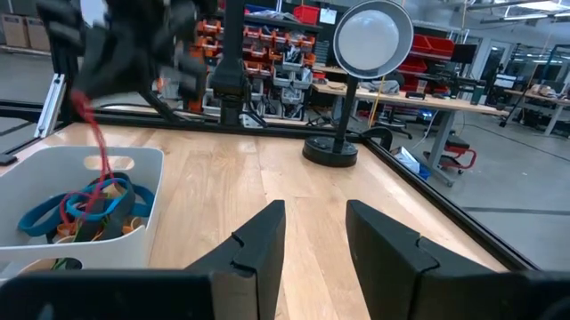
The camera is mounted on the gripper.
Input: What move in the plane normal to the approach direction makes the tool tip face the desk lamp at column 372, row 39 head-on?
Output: Right: 5.0 in and up: 3.0 in.
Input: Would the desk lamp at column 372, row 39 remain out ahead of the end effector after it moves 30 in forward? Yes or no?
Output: No.
